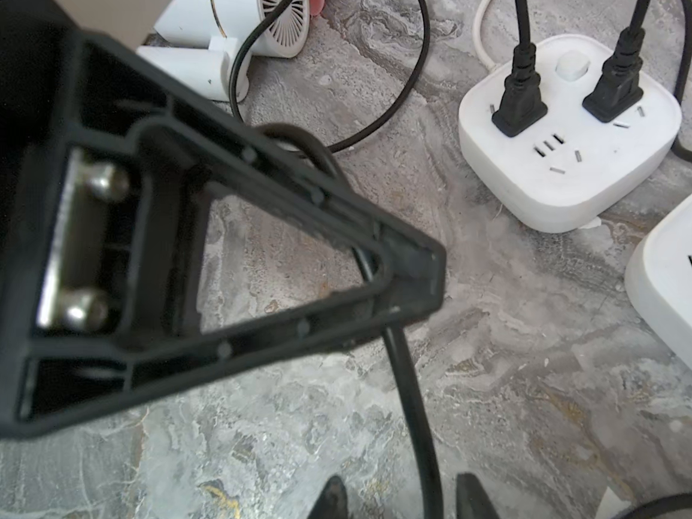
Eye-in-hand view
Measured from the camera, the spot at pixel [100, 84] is 7.9 cm away.
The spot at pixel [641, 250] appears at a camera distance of 16.8 cm.
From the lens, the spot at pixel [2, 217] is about 7.1 cm away.
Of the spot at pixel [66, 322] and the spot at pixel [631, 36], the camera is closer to the spot at pixel [66, 322].
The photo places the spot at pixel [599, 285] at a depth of 19.2 cm.
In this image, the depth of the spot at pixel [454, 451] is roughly 18.3 cm.
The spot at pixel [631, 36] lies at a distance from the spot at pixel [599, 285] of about 11.0 cm.
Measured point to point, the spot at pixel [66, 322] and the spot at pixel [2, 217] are 1.8 cm apart.
